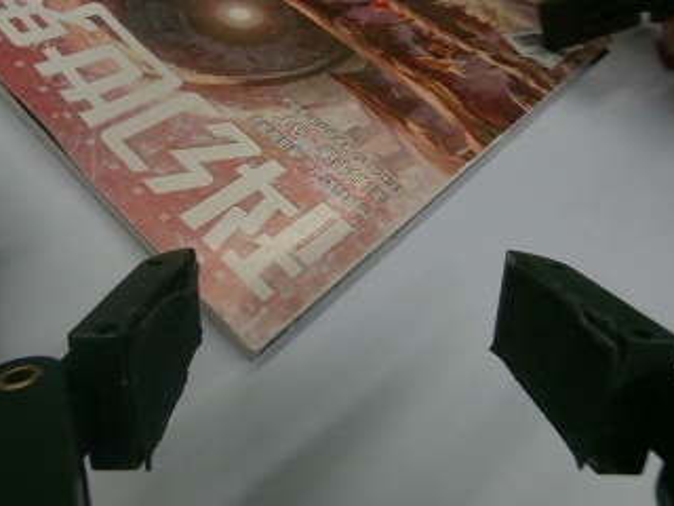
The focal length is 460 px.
Work out whether the spot at pixel (588, 60) or the spot at pixel (205, 435) is the more distant one.
Answer:
The spot at pixel (588, 60).
Need to know how much deeper the spot at pixel (632, 47) is than the spot at pixel (247, 154).
Answer:
4.5 inches.
Estimate the distance from the camera to the spot at pixel (70, 188).
Answer:
5.7 inches.
